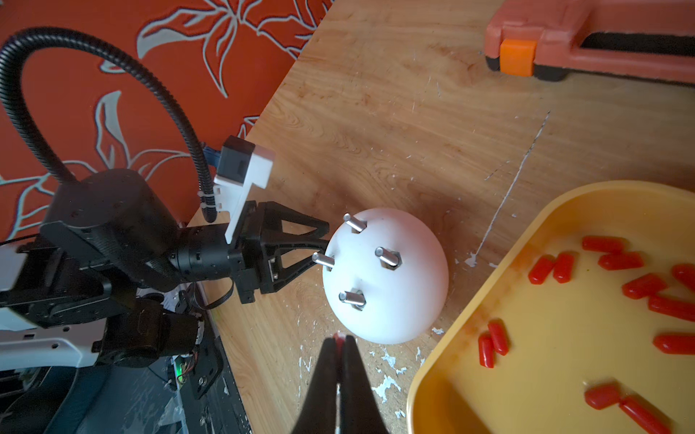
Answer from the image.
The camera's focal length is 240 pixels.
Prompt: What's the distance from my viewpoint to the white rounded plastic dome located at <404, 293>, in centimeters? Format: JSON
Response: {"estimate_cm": 18.5}

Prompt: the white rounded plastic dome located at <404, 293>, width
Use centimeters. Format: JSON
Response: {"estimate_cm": 10.6}

